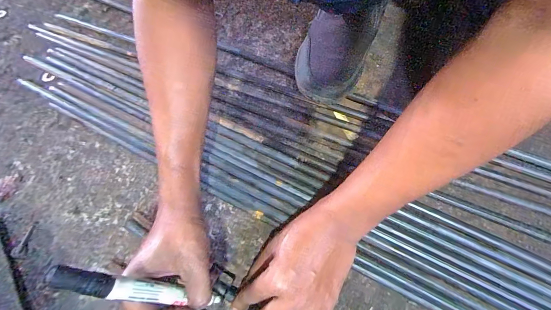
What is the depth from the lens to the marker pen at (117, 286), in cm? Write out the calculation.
Edges: (46, 276), (187, 299)
True size across the view ≈ 12.4 cm
Apparent size = sqrt((187 - 46)^2 + (299 - 276)^2) = 143 px
Focal length ≈ 280 px
Depth = focal length * true size / apparent size = 280 * 12.4 / 143 = 24.3 cm
